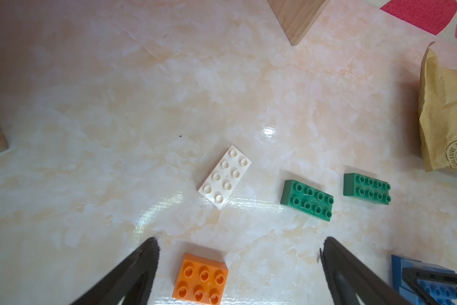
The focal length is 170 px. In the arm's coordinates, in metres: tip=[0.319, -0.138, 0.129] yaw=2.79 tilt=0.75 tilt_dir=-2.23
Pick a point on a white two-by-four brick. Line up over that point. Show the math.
White two-by-four brick: pixel (218, 186)
Going straight down, the gripper lands at: (215, 217)
Offset right in the picture ~ 0.000 m
Offset up in the picture ~ 0.033 m
Picture right, in the arm's axes = (cos(yaw), sin(yaw)) = (cos(2.79), sin(2.79)) = (-0.939, 0.344)
Picture up, in the arm's axes = (-sin(yaw), cos(yaw)) = (-0.344, -0.939)
Move = offset right * picture right + offset up * picture up = 0.000 * (-0.939, 0.344) + 0.033 * (-0.344, -0.939) = (-0.011, -0.031) m
Target = tip + move = (0.319, -0.138) + (-0.011, -0.031) = (0.308, -0.169) m
Distance to move = sqrt((-0.011)**2 + (-0.031)**2) = 0.033 m
Lined up already (within 0.02 m)? 0.033 >= 0.02, so no
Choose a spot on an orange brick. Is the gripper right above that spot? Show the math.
Orange brick: pixel (201, 281)
Going straight down, the gripper lands at: (215, 217)
Offset right in the picture ~ -0.014 m
Offset up in the picture ~ -0.055 m
Picture right, in the arm's axes = (cos(yaw), sin(yaw)) = (cos(2.79), sin(2.79)) = (-0.939, 0.344)
Picture up, in the arm's axes = (-sin(yaw), cos(yaw)) = (-0.344, -0.939)
Move = offset right * picture right + offset up * picture up = -0.014 * (-0.939, 0.344) + (-0.055) * (-0.344, -0.939) = (0.032, 0.047) m
Target = tip + move = (0.319, -0.138) + (0.032, 0.047) = (0.351, -0.091) m
Distance to move = sqrt(0.032**2 + 0.047**2) = 0.057 m
Lined up (within 0.02 m)? 0.057 >= 0.02, so no
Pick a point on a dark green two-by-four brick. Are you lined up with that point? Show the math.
Dark green two-by-four brick: pixel (306, 199)
Going straight down, the gripper lands at: (215, 217)
Offset right in the picture ~ 0.113 m
Offset up in the picture ~ 0.019 m
Picture right, in the arm's axes = (cos(yaw), sin(yaw)) = (cos(2.79), sin(2.79)) = (-0.939, 0.344)
Picture up, in the arm's axes = (-sin(yaw), cos(yaw)) = (-0.344, -0.939)
Move = offset right * picture right + offset up * picture up = 0.113 * (-0.939, 0.344) + 0.019 * (-0.344, -0.939) = (-0.113, 0.021) m
Target = tip + move = (0.319, -0.138) + (-0.113, 0.021) = (0.206, -0.117) m
Distance to move = sqrt((-0.113)**2 + 0.021**2) = 0.115 m
Lined up (within 0.02 m)? 0.115 >= 0.02, so no
